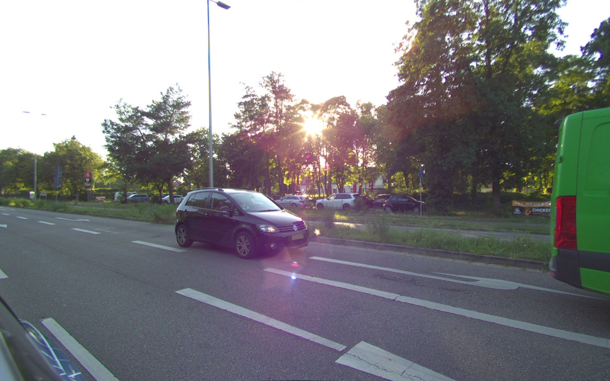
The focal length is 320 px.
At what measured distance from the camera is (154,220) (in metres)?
15.9

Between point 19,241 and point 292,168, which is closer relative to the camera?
point 19,241

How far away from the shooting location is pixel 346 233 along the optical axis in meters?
9.35

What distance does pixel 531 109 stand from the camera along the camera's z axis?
17847 millimetres

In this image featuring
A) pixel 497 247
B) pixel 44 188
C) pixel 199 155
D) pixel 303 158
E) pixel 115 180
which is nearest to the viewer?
pixel 497 247

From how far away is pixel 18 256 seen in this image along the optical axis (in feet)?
25.9

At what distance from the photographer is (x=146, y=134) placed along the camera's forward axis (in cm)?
4000

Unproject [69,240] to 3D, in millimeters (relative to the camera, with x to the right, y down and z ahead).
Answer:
(-7636, 1638, 10501)

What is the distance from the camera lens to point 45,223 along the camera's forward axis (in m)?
16.8

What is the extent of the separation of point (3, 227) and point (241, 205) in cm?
1382

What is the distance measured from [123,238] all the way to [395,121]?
17.0m

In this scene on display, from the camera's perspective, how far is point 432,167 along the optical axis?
24496mm

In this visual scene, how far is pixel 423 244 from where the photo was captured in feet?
24.9

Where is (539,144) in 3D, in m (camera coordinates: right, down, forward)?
(14.38, -2.63, 19.08)

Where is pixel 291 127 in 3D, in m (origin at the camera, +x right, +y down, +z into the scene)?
(-1.24, -8.84, 46.25)

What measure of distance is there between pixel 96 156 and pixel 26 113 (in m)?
43.8

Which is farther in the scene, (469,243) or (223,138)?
(223,138)

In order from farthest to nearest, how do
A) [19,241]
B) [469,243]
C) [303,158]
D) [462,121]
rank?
[303,158]
[462,121]
[19,241]
[469,243]

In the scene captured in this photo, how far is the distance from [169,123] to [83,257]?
3356 cm

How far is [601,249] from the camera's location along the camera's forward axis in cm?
325

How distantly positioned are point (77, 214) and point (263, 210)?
72.0 ft

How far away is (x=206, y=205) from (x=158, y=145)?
34620mm

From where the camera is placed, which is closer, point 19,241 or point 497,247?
point 497,247
